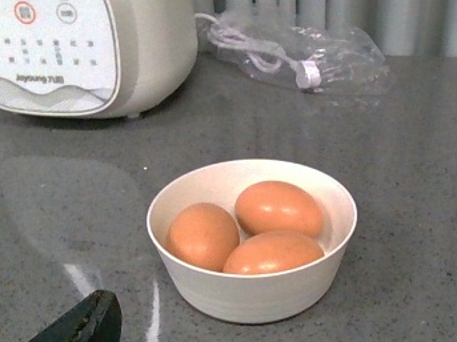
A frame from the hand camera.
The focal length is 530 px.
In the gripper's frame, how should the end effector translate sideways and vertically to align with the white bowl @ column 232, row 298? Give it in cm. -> Left by 3.3cm; down by 11.3cm
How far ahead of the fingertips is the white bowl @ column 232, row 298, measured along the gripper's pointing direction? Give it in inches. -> 5.0in
